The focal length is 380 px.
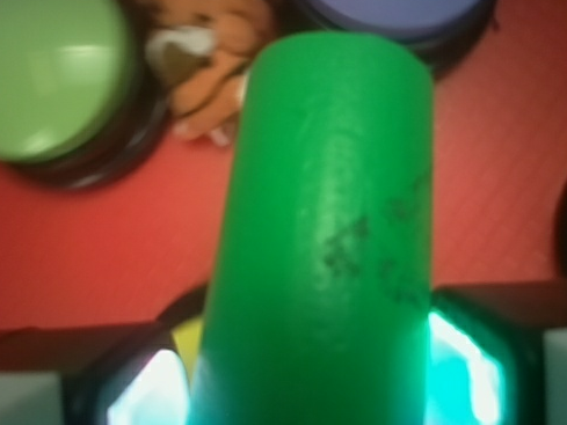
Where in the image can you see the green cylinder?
(325, 263)

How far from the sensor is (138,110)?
0.141 meters

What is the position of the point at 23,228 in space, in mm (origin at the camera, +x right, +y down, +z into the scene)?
(-111, 7, 161)

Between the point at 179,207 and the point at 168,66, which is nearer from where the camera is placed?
the point at 168,66

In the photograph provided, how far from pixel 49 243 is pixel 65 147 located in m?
0.050

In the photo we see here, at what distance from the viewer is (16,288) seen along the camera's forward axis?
16.1 cm

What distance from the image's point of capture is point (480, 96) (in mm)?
147

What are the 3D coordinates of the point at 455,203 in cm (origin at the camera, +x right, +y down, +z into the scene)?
(6.7, -0.4, 14.7)

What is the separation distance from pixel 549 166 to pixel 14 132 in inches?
7.90

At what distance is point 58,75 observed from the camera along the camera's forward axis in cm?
12.8

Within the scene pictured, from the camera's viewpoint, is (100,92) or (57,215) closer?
(100,92)

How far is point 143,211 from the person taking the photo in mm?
157

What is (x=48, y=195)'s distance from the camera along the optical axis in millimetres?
160

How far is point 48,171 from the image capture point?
0.470 ft

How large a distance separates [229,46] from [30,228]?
0.377ft

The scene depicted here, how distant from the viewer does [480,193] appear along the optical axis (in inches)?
5.76

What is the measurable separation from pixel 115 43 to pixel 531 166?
0.161 m
